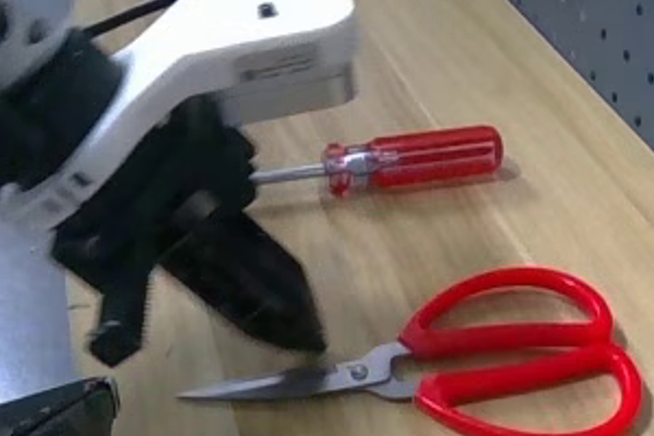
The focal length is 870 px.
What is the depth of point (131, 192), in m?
0.252
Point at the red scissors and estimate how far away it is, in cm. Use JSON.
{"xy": [589, 352], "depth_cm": 32.4}
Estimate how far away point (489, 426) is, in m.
0.300
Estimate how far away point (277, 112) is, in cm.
25.1
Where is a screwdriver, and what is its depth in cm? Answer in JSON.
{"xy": [439, 155], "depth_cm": 40.7}
